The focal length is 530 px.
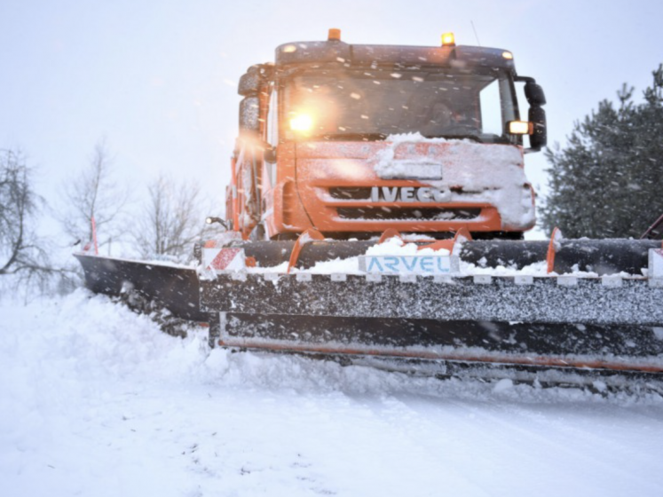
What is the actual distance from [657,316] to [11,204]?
21999mm

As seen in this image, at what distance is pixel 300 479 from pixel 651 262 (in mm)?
2137

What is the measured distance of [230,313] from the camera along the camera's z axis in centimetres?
371

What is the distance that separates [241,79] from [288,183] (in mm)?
1137

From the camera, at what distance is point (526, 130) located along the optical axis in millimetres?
4905

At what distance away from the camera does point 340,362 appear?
12.3 ft

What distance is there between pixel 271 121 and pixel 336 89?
2.15ft

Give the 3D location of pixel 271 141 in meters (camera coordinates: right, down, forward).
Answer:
(-0.54, -0.95, 4.73)

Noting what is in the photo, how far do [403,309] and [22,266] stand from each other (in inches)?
864

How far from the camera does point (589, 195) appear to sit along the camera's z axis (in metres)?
18.4

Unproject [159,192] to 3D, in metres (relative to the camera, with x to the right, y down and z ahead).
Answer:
(-9.83, -3.22, 30.24)

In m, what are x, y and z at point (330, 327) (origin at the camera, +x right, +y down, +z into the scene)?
(-0.01, 0.53, 3.58)

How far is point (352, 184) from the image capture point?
4.26 meters

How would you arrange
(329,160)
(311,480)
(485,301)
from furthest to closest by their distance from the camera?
(329,160), (485,301), (311,480)

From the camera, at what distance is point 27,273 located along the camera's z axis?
20.9m

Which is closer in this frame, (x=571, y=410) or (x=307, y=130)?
(x=571, y=410)

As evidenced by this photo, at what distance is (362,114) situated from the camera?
461 centimetres

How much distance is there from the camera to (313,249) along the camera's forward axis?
3376 millimetres

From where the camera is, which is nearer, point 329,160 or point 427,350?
point 427,350

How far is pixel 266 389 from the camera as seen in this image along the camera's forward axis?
3.44 m

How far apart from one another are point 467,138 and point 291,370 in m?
2.48

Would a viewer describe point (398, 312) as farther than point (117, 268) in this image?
No

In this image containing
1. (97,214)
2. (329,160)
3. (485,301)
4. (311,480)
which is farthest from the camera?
(97,214)
